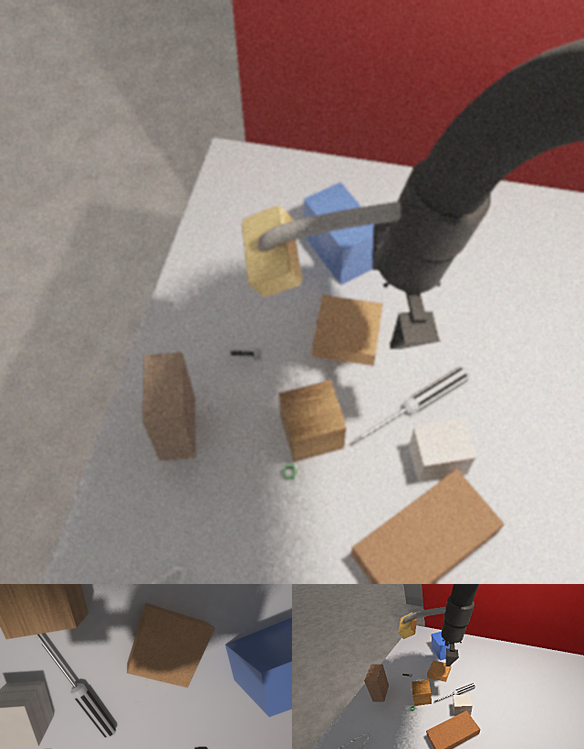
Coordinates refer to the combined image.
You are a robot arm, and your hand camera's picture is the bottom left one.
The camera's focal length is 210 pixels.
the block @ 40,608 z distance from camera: 13.6 centimetres
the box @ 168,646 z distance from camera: 18.2 centimetres
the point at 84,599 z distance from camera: 17.9 centimetres
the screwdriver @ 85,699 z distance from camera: 20.8 centimetres
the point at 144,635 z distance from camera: 17.6 centimetres
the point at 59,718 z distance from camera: 23.5 centimetres
